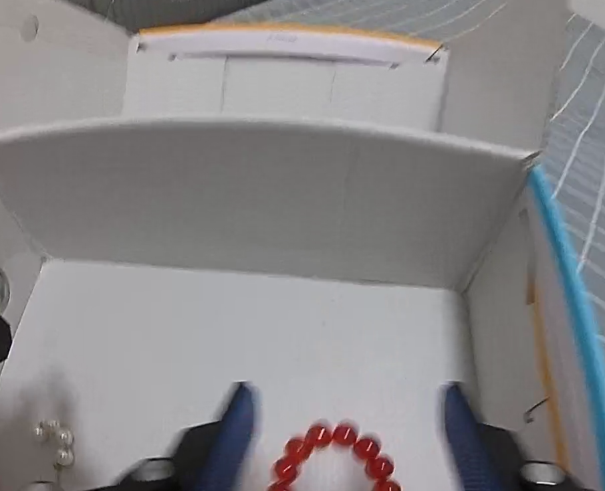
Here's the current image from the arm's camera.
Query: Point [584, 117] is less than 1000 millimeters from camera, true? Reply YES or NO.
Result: YES
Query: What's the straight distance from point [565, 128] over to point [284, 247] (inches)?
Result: Just about 18.9 inches.
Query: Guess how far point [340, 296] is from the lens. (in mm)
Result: Its depth is about 268 millimeters.
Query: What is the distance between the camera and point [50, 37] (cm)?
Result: I'd say 25.7 centimeters.
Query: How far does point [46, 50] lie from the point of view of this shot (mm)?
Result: About 256 millimeters from the camera.
